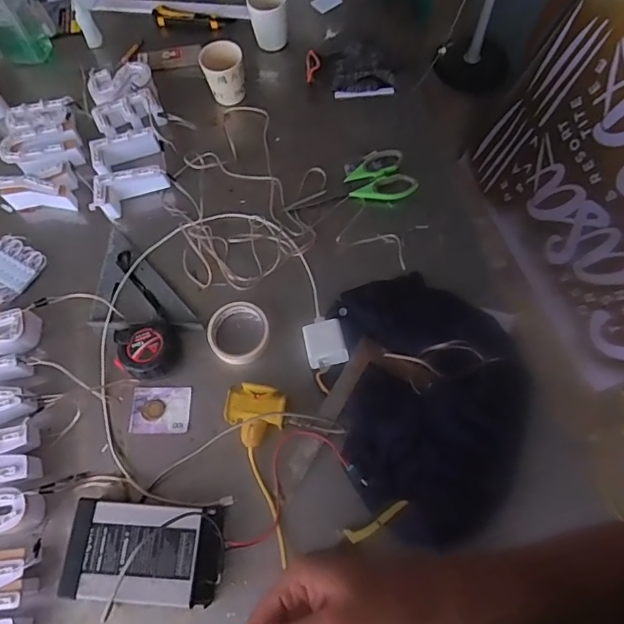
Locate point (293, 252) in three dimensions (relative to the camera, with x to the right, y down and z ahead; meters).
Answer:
(-0.030, -0.095, 0.797)

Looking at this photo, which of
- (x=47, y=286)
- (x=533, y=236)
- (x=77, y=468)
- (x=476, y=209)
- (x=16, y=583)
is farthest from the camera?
(x=476, y=209)

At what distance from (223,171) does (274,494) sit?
1.764ft

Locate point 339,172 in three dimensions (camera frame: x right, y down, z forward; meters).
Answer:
(0.048, -0.242, 0.865)

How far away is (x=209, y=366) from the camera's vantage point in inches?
28.91

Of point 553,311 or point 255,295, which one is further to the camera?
point 553,311

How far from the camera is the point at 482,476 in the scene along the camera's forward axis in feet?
2.033

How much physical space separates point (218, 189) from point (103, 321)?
0.945 feet

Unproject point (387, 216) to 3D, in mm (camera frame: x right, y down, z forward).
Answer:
(126, -158, 832)

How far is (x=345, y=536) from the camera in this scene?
0.634 meters

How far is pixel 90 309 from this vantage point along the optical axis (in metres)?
0.767

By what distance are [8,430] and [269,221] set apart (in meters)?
0.482

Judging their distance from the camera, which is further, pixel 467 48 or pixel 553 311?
pixel 467 48

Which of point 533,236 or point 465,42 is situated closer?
point 533,236

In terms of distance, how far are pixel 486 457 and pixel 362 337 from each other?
223 millimetres

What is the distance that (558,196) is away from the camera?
146.8cm

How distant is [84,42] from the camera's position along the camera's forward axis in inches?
40.58

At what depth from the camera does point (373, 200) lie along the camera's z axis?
835mm

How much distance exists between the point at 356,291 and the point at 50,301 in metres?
0.465

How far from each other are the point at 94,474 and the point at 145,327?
21.4 cm

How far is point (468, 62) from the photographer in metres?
1.999

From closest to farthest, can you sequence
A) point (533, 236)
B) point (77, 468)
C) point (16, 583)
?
1. point (16, 583)
2. point (77, 468)
3. point (533, 236)

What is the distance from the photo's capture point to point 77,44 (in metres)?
1.033
